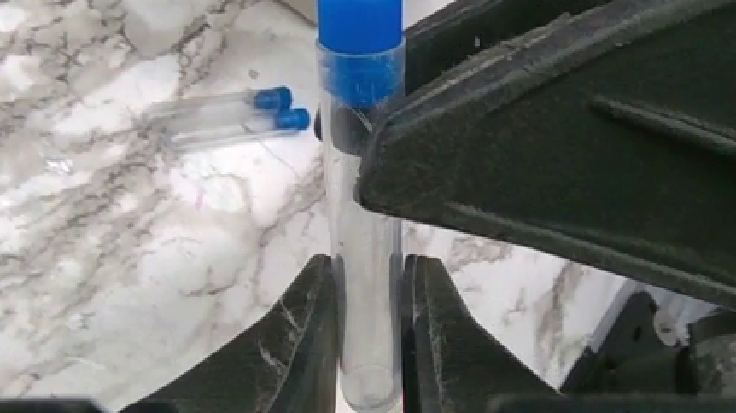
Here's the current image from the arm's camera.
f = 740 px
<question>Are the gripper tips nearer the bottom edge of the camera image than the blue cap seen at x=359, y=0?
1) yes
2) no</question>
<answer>1</answer>
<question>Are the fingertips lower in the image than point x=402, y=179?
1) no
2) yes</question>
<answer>2</answer>
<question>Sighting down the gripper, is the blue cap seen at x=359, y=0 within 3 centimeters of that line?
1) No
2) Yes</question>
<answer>1</answer>
